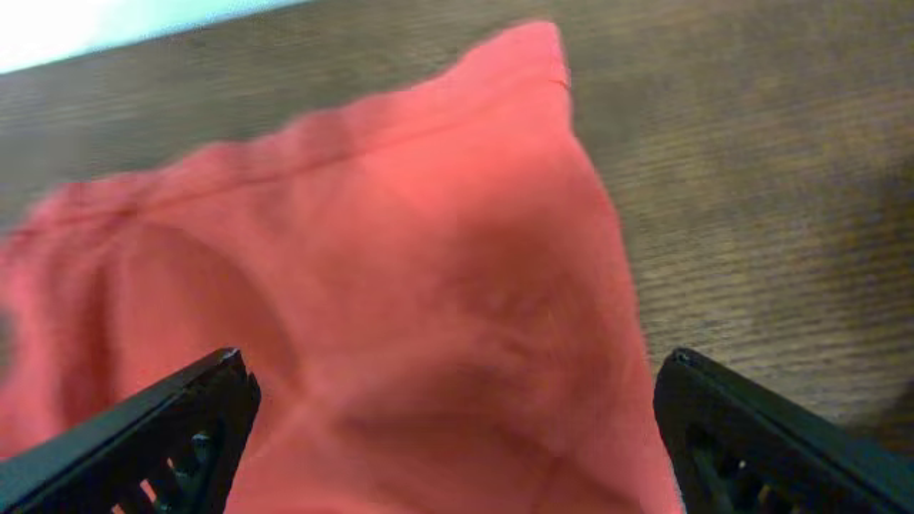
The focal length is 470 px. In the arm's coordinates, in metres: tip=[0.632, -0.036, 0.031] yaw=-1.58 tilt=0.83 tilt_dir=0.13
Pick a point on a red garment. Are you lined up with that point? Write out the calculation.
Red garment: pixel (382, 244)
Spot straight below the gripper: (469, 430)
Error right in the image ≈ -0.024 m
Error up in the image ≈ 0.052 m
Image right, in the arm's axes = (cos(yaw), sin(yaw)) = (cos(-1.58), sin(-1.58)) = (-0.009, -1.000)
Image up, in the arm's axes = (-sin(yaw), cos(yaw)) = (1.000, -0.009)
Move = error right · image right + error up · image up = -0.024 · (-0.009, -1.000) + 0.052 · (1.000, -0.009) = (0.052, 0.024) m
Goal = tip + move = (0.632, -0.036) + (0.052, 0.024) = (0.684, -0.012) m
Distance to move = √(0.052² + 0.024²) = 0.057 m
Lined up (within 0.02 m)? 0.057 ≥ 0.02, so no
